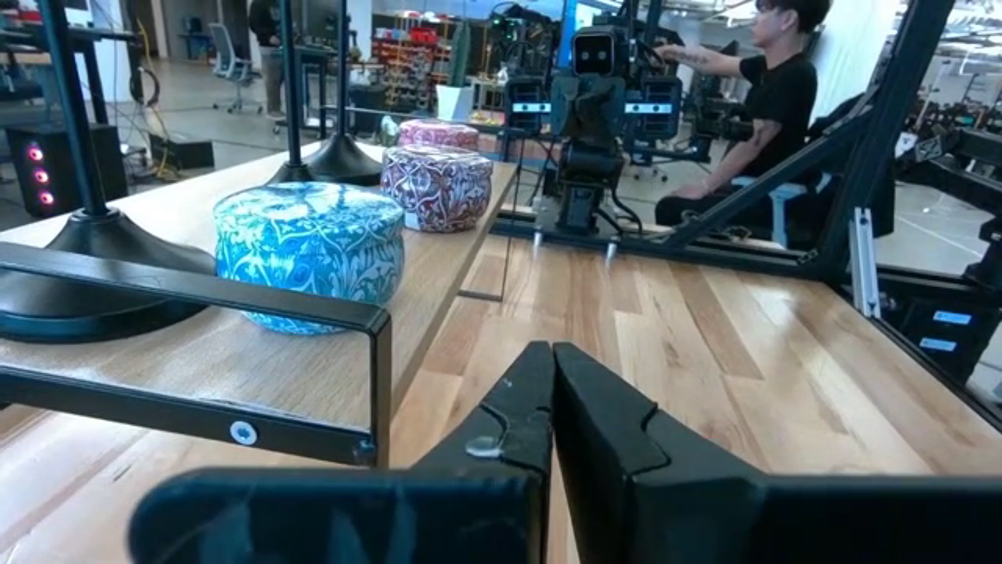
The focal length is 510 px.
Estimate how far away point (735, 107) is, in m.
1.614
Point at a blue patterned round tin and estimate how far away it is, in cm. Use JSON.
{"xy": [310, 240], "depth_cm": 16.5}
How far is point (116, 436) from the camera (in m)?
0.320
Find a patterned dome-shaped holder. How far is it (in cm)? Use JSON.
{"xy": [436, 177], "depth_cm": 26.8}
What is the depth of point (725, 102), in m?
1.674
